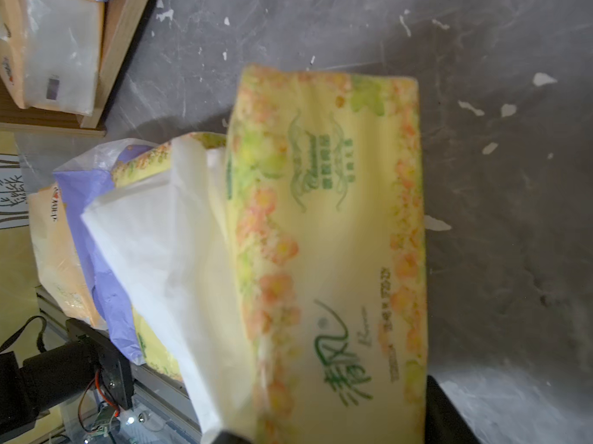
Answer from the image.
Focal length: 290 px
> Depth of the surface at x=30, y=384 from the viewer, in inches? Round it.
around 15 inches
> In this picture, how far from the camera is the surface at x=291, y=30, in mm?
around 158 millimeters
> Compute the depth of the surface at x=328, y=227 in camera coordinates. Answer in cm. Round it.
around 7 centimeters
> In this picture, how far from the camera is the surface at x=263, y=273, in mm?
around 68 millimeters
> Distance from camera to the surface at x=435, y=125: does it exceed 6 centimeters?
yes
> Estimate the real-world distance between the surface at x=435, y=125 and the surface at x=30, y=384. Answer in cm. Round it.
around 49 centimeters
